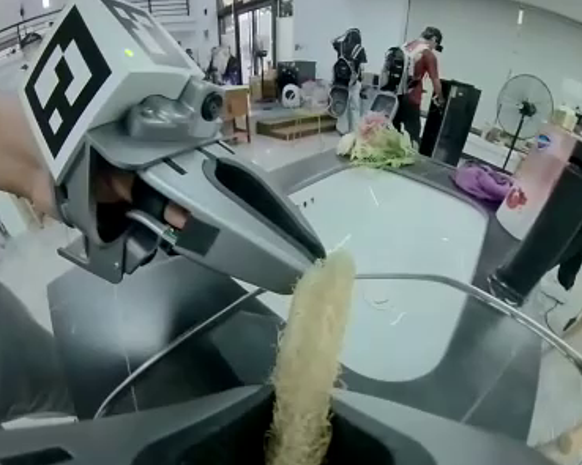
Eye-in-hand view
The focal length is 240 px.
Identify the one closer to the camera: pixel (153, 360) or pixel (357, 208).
Pixel (153, 360)
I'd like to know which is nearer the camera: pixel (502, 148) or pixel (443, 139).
Pixel (443, 139)
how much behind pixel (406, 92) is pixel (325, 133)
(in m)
Approx. 1.84 meters
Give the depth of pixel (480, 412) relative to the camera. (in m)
Approx. 0.12 meters
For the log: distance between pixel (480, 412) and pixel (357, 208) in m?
Approx. 0.33 meters
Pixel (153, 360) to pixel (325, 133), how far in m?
Approx. 4.18 meters
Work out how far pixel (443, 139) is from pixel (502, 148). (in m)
Approx. 1.83 meters
